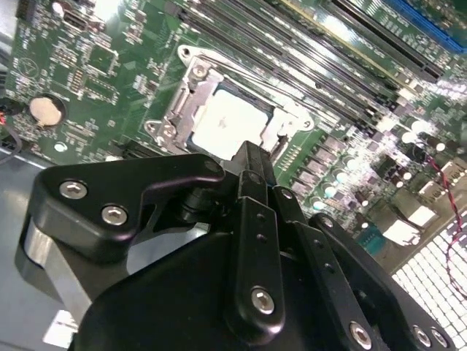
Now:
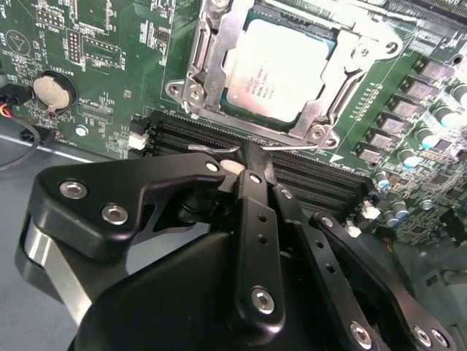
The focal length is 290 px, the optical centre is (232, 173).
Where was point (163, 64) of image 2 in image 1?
[147, 106]
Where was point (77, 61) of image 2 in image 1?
[76, 91]
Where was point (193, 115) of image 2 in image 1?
[162, 148]
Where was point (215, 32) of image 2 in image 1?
[192, 92]
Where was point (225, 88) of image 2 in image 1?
[192, 132]
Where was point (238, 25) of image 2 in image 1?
[209, 91]
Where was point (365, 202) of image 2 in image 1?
hidden
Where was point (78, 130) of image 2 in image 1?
[57, 146]
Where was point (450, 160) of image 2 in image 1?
[344, 208]
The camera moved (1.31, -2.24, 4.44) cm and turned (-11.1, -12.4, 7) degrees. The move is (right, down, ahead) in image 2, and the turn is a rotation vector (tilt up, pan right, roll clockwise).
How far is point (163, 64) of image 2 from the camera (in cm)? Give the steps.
Match in image 1: (147, 106)
Lens distortion: small
Corrected for the turn = (147, 106) rotated by (11.1, 12.4, -7) degrees = (198, 55)
Parallax in x = 198 - 163 = 35 px
Pixels from centre = 198 - 232 = -34 px
Depth = (focal length * move right - pixels from centre * move ahead) / parallax = (290 * 1.31 - (-34) * 4.44) / 35 = (379.9 - (-150.96)) / 35 = 530.86 / 35 = 15.2 cm
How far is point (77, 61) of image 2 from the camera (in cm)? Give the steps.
Match in image 1: (76, 91)
Lens distortion: small
Corrected for the turn = (76, 91) rotated by (11.1, 12.4, -7) degrees = (130, 53)
Parallax in x = 130 - 77 = 53 px
Pixels from centre = 130 - 232 = -102 px
Depth = (focal length * move right - pixels from centre * move ahead) / parallax = (290 * 1.31 - (-102) * 4.44) / 53 = (379.9 - (-452.88)) / 53 = 832.78 / 53 = 15.7 cm
